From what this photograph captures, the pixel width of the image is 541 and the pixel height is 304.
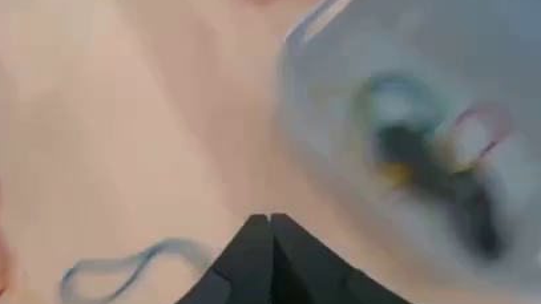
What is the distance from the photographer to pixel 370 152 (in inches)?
12.49

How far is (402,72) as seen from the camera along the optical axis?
340mm

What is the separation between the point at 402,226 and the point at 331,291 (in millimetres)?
252

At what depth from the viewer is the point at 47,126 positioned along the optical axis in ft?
0.949

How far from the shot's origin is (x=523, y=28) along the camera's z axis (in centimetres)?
31.4

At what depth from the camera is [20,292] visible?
0.255 metres

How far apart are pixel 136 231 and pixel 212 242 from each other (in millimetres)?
51

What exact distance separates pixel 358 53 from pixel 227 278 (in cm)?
29.6

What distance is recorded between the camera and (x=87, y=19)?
0.318m

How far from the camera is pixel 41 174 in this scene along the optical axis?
0.916ft

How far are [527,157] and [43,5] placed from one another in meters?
0.377

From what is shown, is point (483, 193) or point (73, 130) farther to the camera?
point (483, 193)

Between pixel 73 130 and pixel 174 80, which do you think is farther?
pixel 174 80

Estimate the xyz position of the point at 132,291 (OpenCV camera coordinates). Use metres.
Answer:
(-0.089, 0.090, 0.267)

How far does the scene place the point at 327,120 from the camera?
12.62 inches

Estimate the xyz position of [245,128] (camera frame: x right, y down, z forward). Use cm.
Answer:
(-1.9, -1.7, 31.2)

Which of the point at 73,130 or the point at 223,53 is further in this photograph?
the point at 223,53

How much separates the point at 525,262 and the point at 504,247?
18mm

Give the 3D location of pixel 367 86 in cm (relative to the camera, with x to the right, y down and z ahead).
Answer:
(7.1, -4.8, 33.3)

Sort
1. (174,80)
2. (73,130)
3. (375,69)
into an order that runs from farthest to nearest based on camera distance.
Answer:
(375,69), (174,80), (73,130)

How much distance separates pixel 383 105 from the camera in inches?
13.00

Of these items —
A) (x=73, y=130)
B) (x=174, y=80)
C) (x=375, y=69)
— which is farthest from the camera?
(x=375, y=69)
